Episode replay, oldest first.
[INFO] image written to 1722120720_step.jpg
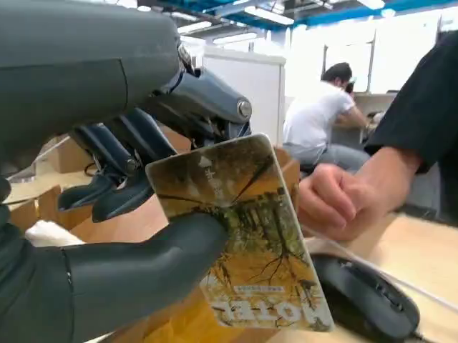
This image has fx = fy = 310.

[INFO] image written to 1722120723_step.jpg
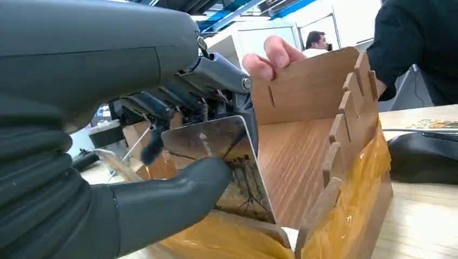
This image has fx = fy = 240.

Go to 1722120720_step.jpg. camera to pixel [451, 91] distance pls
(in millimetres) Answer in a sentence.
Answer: I'd estimate 534 mm.
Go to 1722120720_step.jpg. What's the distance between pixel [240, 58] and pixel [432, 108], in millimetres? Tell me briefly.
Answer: 344 mm or so.
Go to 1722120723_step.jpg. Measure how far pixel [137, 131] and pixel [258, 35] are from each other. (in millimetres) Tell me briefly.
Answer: Close to 477 mm.
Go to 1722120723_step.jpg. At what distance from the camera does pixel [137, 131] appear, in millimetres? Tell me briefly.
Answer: 745 mm from the camera.
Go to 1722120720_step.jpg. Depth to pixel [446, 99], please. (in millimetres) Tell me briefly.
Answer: 533 mm, roughly.
